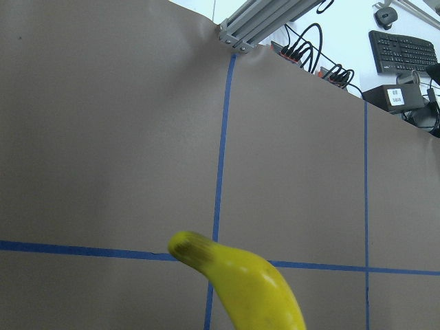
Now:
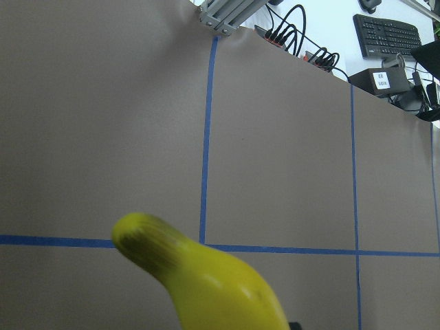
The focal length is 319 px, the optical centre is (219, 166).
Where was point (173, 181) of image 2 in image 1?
[188, 194]
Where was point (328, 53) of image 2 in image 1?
[343, 69]
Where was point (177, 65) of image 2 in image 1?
[196, 82]
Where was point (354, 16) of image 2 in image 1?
[370, 33]
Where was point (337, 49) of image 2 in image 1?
[352, 66]
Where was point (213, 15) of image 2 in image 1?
[232, 34]
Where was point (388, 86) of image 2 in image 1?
[402, 102]
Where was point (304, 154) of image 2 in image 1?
[316, 170]
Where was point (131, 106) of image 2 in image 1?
[151, 121]
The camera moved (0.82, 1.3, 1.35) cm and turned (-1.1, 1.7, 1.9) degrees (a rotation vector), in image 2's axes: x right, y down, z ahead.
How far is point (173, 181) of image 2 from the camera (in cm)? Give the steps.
In image 1: (188, 194)
Lens distortion: small
With the camera's turn undone = (188, 194) rotated by (1.1, -1.7, -1.9) degrees = (179, 189)
Disparity in y = 189 - 181 = 8 px, too small to triangulate
Depth ≈ 47.3 cm
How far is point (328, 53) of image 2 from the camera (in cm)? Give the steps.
In image 1: (343, 69)
Lens distortion: small
With the camera's turn undone = (343, 69) rotated by (1.1, -1.7, -1.9) degrees = (330, 59)
Disparity in y = 59 - 53 = 6 px, too small to triangulate
Depth ≈ 83.2 cm
